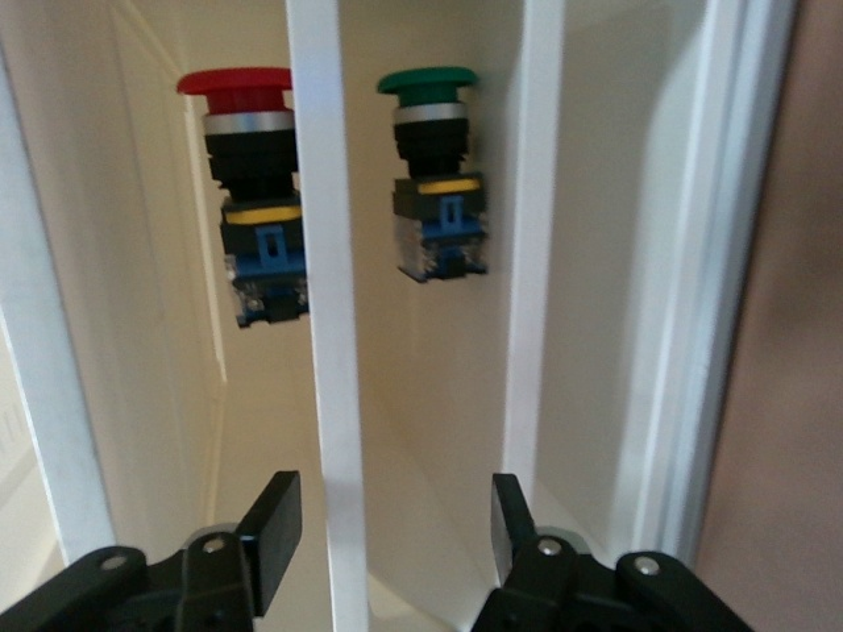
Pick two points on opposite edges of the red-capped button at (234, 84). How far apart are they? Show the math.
True span ≈ 1.2 cm
Endpoints: (233, 69), (236, 112)
Apparent span = √((236 - 233)² + (112 - 69)²) = 43 px
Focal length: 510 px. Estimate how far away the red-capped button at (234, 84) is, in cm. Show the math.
Distance = focal length · true span / apparent span = 510 · 1.2 / 43 = 14.2 cm
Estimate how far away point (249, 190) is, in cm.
15.8
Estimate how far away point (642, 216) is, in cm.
20.5
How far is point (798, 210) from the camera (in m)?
0.17
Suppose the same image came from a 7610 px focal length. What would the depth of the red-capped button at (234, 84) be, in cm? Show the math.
Distance = focal length · true span / apparent span = 7610 · 1.2 / 43 = 212.4 cm
